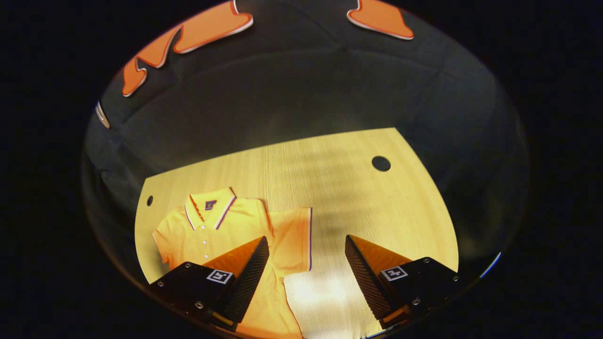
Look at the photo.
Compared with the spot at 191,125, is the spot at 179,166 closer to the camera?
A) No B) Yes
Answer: A
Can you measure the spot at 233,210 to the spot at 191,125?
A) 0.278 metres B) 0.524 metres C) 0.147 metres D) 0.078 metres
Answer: A
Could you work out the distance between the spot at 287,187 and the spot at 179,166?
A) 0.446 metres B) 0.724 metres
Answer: A
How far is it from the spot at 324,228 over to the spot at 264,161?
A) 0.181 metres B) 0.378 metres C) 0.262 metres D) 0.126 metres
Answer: C
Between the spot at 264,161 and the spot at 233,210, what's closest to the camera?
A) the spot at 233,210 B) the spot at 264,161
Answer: A
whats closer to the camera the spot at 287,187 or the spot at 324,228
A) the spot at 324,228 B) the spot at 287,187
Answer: A
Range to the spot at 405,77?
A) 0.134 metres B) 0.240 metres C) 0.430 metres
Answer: B
